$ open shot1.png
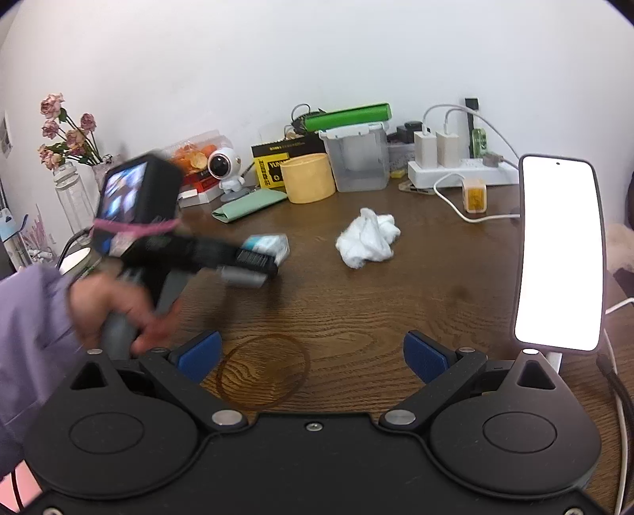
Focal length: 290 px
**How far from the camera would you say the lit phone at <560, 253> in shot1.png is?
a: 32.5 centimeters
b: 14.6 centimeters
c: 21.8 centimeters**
b

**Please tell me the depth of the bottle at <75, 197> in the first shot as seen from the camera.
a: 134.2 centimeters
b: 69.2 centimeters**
b

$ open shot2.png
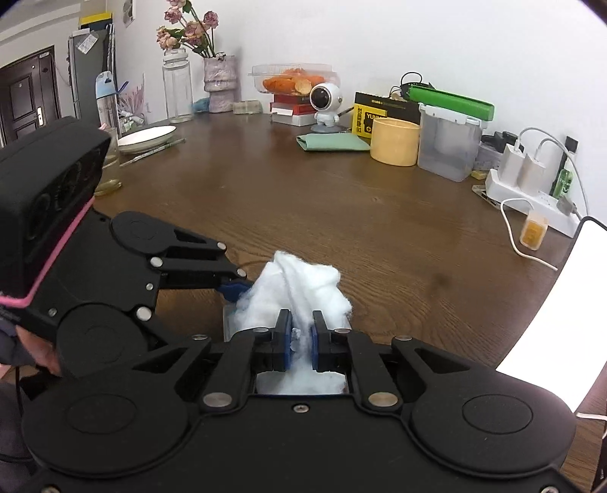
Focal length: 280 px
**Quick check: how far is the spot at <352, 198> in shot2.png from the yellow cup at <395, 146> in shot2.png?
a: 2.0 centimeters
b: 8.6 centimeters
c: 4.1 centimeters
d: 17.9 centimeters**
d

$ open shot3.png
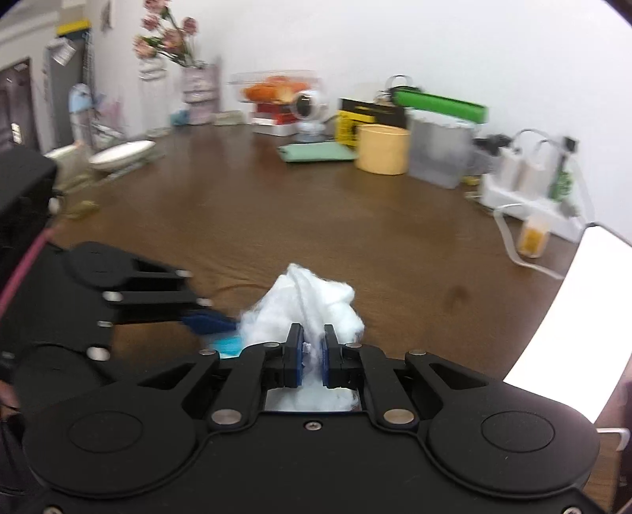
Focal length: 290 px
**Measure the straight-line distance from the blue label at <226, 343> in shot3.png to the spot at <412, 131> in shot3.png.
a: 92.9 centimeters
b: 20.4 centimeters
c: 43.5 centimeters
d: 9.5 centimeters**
c

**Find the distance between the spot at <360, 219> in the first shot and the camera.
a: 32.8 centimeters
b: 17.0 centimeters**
a

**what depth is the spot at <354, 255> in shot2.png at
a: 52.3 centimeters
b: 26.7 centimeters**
b

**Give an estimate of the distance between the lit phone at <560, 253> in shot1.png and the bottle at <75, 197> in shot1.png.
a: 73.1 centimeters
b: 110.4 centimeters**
b

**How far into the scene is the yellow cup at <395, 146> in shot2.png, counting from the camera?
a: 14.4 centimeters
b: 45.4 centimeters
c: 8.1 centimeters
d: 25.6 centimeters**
b

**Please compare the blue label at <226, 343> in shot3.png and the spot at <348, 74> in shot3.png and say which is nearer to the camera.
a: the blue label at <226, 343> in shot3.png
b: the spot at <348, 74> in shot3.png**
a

